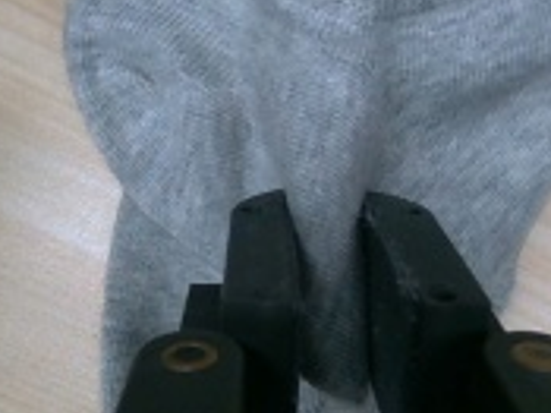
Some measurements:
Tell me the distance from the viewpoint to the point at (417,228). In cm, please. 9.0 centimetres
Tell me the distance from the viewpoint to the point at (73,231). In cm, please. 14.2 centimetres
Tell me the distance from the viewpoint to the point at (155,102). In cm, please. 10.2 centimetres
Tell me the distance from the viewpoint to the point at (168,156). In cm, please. 10.6 centimetres
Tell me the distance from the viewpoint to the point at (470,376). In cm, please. 7.5 centimetres
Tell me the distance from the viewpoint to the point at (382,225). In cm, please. 9.1 centimetres
